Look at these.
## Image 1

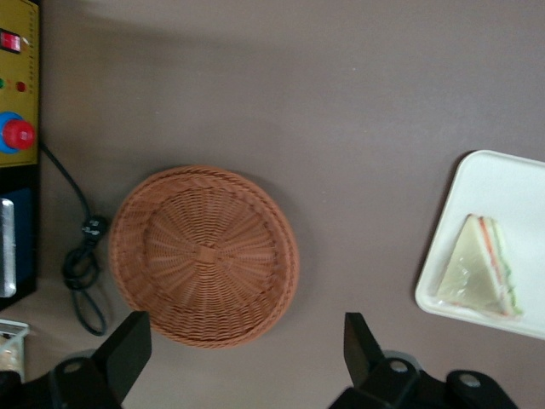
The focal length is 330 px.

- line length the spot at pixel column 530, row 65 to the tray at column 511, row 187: 17.1cm
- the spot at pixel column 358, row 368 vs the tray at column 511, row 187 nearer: the spot at pixel column 358, row 368
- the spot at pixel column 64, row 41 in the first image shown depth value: 49.8cm
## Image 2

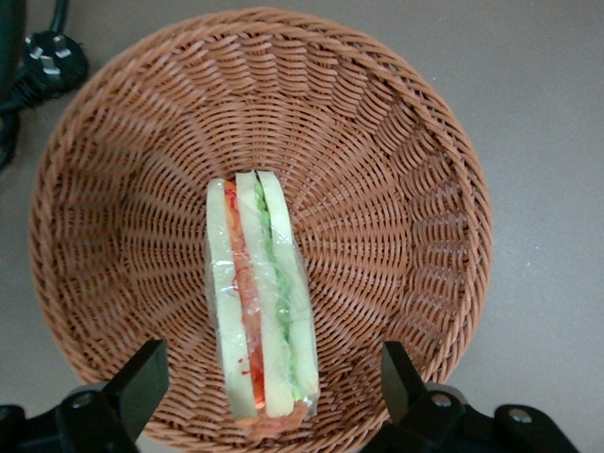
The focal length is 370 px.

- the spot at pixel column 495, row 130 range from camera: 27.2cm
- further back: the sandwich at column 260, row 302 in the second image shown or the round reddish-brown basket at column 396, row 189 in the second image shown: the round reddish-brown basket
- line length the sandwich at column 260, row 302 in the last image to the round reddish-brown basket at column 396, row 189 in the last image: 13.7cm
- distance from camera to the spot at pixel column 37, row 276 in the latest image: 23.6cm
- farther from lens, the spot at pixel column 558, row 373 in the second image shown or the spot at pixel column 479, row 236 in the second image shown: the spot at pixel column 558, row 373 in the second image shown
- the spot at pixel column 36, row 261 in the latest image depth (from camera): 23.5cm
